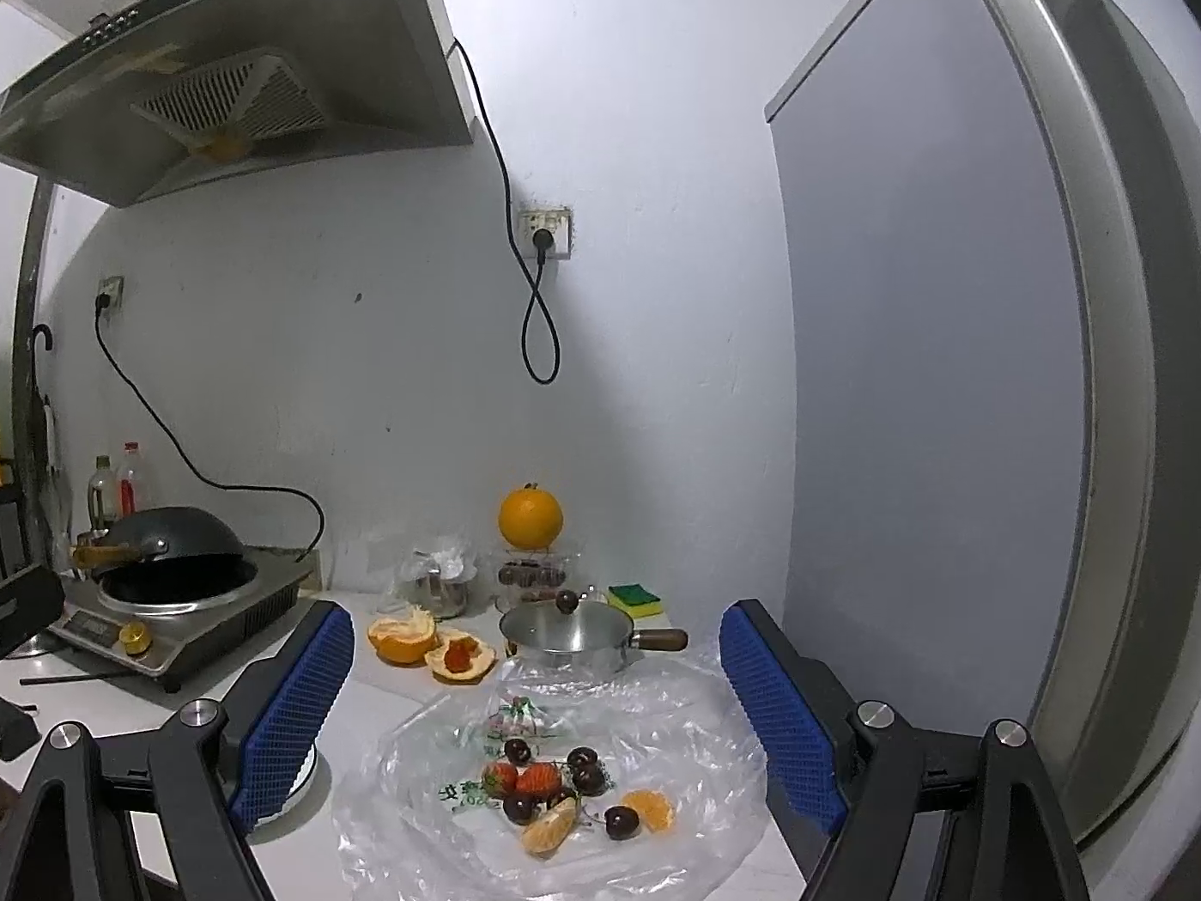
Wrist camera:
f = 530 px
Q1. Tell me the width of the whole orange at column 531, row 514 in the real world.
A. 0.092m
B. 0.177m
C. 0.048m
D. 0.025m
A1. A. 0.092m

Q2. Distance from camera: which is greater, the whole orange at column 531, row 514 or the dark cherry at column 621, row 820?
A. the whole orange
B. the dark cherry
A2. A. the whole orange

